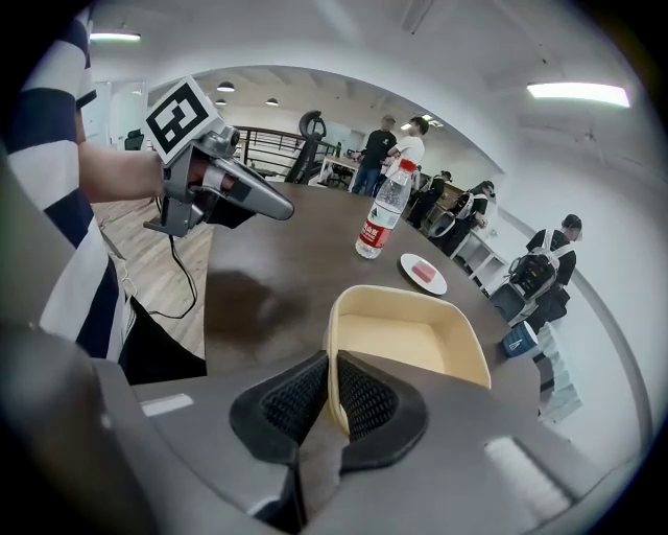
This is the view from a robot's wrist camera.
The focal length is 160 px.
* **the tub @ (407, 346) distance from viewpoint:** 159 millimetres.
